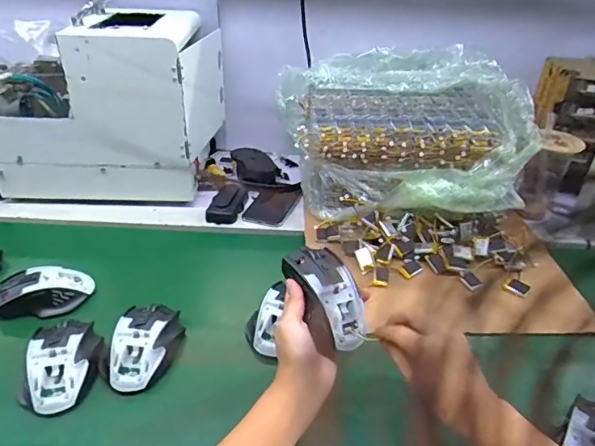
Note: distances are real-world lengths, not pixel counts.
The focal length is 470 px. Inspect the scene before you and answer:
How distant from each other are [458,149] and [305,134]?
0.750 ft

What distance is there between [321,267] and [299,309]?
0.164 feet

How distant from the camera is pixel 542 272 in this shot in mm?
673

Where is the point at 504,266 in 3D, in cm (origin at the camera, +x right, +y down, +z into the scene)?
(29.9, 6.3, 67.8)

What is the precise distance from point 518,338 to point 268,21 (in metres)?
0.694

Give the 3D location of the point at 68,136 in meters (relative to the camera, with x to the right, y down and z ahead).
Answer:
(-0.362, -0.137, 0.739)

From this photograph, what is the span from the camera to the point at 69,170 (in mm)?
769

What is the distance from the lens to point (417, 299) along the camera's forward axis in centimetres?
63.3

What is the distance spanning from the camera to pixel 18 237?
71.8 cm

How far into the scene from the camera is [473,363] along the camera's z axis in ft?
1.362

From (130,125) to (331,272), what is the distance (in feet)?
1.458

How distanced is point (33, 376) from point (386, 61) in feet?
2.446

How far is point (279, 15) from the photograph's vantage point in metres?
0.869

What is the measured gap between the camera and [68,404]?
1.550 ft

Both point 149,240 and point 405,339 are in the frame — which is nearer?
point 405,339

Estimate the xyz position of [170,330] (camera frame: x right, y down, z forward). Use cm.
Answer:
(-14.6, 12.4, 53.6)

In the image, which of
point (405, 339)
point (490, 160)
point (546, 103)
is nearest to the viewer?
point (405, 339)

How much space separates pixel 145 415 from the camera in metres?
0.477

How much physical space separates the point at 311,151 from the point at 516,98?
343 millimetres

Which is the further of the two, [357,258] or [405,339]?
[357,258]

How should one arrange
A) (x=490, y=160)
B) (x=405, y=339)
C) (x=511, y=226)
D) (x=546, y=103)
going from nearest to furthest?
(x=405, y=339), (x=490, y=160), (x=511, y=226), (x=546, y=103)

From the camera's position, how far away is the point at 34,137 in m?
0.740

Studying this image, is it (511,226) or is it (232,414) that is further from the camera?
(511,226)
